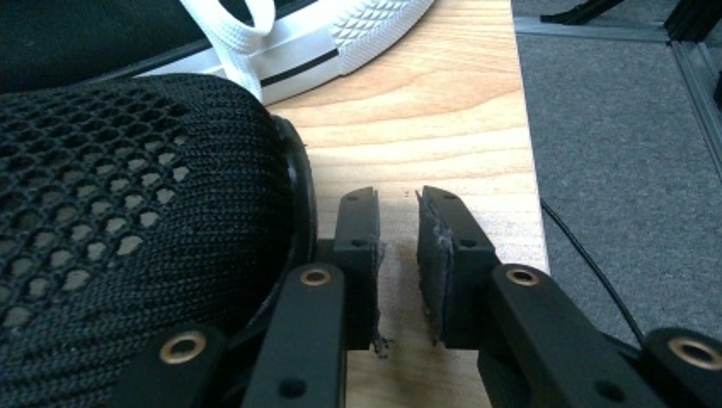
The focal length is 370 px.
which is nearer, the wooden table at column 460, row 128 or the point at column 544, row 65
=> In the depth comparison of the wooden table at column 460, row 128 and the point at column 544, row 65, the closer one is the wooden table at column 460, row 128.
Distance of the point at column 700, row 238 from the lens (millimeters)? A rough figure will do.
=> From where the picture was taken, the point at column 700, row 238 is about 768 mm away.
Report the depth value at the sneaker at column 358, row 26. Answer in millimeters. A rough figure will do.
=> From the lens, the sneaker at column 358, row 26 is about 139 mm away.
What's the depth to the point at column 395, row 119 (millimeters)? A rough figure will do.
=> The picture puts the point at column 395, row 119 at a depth of 140 mm.
